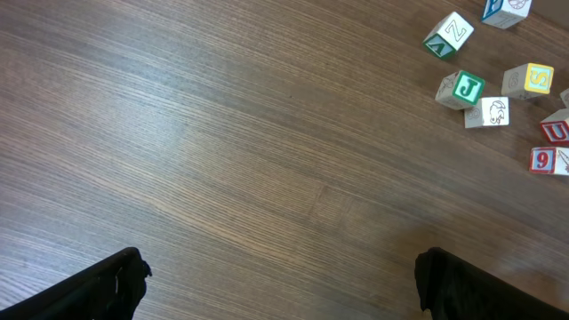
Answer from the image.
Q1. Please report the distance between the lens and the pale cube at pixel <453, 30>. [centimeters]
A1. 30.5 cm

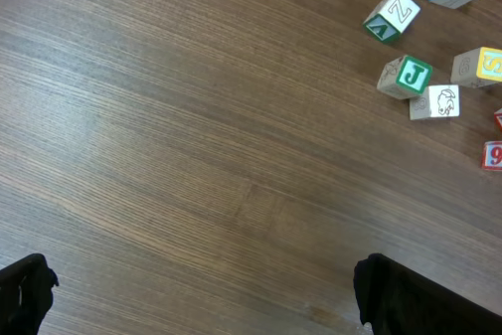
Q2. Please report the distance between the lens and the pale cube at pixel <480, 66>. [centimeters]
A2. 31.0 cm

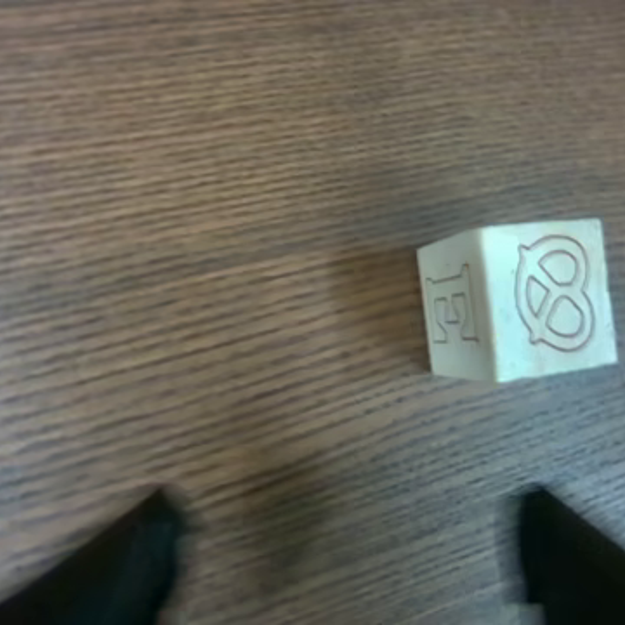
Q3. Please report the distance between the lens and the pale cube at pixel <514, 278>. [centimeters]
A3. 11.0 cm

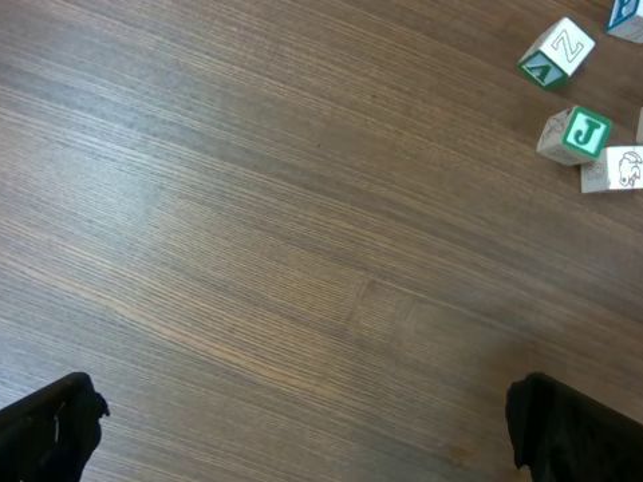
Q4. Please report the distance between the lens and the pale cube at pixel <618, 173>. [centimeters]
A4. 30.8 cm

